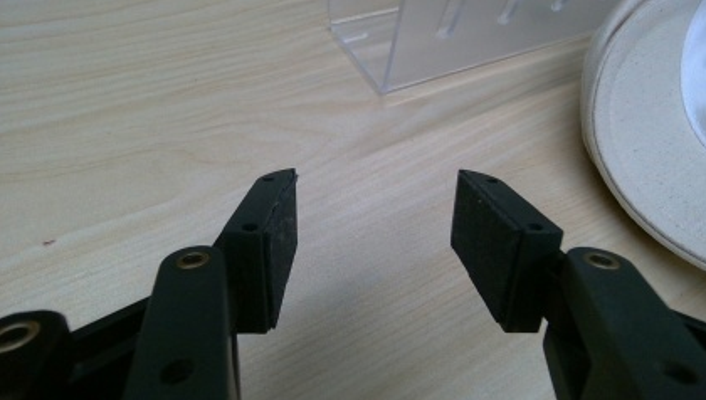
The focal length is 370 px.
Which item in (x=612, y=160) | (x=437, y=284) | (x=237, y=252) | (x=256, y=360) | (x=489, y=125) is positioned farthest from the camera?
(x=489, y=125)

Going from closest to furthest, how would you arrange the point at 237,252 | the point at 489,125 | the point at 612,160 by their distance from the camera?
the point at 237,252 → the point at 612,160 → the point at 489,125

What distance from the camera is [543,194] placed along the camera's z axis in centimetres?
16.5

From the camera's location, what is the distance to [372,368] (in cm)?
11.8

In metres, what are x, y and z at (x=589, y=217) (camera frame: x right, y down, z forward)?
(0.105, 0.008, 0.160)

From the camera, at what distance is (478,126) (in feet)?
0.602

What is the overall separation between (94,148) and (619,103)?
0.229 meters

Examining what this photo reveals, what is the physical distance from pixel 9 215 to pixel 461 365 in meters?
0.170

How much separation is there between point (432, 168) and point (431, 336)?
0.074 m

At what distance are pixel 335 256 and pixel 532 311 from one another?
0.247 ft

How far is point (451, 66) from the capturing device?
19.5cm

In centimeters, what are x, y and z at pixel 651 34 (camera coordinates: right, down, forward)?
(13.9, -7.7, 16.9)

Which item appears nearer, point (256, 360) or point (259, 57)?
point (256, 360)

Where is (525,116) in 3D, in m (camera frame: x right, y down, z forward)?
(0.091, -0.044, 0.191)

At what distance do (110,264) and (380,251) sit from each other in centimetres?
9.7

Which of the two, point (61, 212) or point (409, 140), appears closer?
point (61, 212)

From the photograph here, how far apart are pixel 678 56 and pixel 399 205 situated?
0.492 ft

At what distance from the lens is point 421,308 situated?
5.13 inches

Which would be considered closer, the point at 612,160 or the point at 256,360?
the point at 256,360

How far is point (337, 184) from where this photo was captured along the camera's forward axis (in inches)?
6.12

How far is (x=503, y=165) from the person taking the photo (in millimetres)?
172

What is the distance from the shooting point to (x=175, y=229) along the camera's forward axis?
0.137 m

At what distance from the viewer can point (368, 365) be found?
11.8 cm
